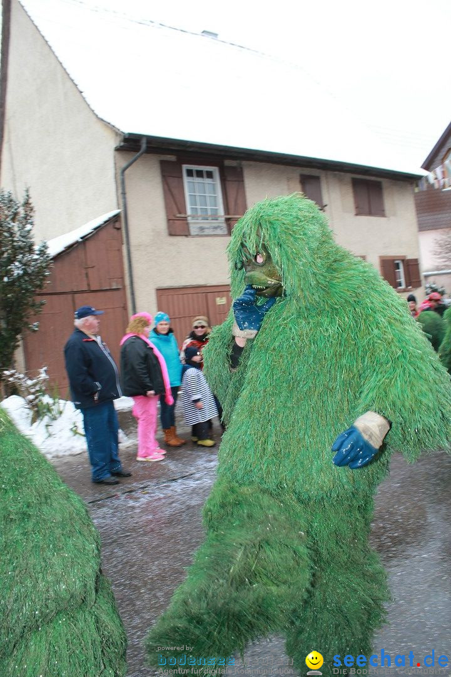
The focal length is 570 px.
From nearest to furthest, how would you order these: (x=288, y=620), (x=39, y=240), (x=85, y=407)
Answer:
(x=288, y=620)
(x=85, y=407)
(x=39, y=240)

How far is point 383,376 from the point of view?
194cm

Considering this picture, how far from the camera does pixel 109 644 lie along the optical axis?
164 cm

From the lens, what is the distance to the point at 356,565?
6.91 ft

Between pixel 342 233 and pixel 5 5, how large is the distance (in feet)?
32.6

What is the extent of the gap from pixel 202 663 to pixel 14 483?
0.76 meters

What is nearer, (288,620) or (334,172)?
(288,620)

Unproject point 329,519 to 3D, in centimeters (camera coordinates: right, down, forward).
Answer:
(37, 64, 202)

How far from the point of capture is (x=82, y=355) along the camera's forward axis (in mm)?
5258

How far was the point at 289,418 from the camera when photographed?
206 cm

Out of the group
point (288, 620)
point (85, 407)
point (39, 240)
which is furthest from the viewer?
point (39, 240)

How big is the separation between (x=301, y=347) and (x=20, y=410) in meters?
6.32

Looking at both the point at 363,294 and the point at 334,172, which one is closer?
the point at 363,294

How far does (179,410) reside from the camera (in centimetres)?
918

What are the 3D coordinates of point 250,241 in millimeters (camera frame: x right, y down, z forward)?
(97, -371, 2178)

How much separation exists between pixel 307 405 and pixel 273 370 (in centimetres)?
18

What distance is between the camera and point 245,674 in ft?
7.92

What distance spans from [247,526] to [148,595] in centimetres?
165

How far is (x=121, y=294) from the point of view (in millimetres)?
11312

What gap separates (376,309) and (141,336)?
14.0 feet

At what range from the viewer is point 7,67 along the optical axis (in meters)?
14.1

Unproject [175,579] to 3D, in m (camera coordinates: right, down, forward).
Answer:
(-0.29, 1.41, 3.36)

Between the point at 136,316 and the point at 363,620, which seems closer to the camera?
the point at 363,620
